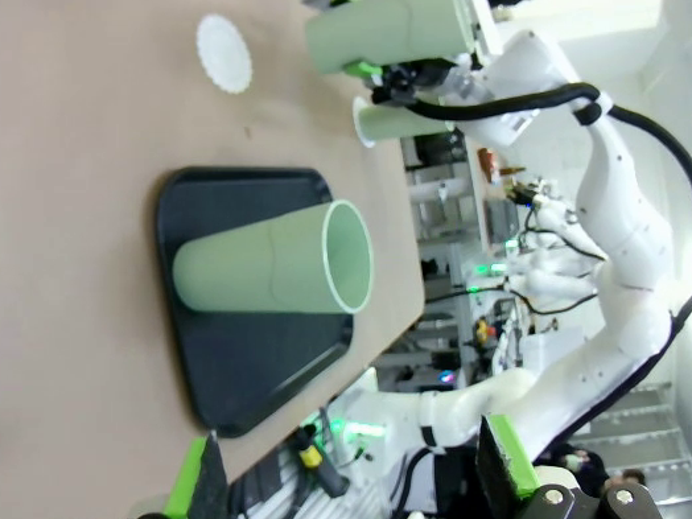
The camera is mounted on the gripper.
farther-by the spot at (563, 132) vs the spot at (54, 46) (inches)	152.5
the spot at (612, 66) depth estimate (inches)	149.6
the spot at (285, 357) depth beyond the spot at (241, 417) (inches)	3.7
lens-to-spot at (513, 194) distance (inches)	87.6
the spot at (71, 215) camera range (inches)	12.4
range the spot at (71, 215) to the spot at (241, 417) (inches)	10.2
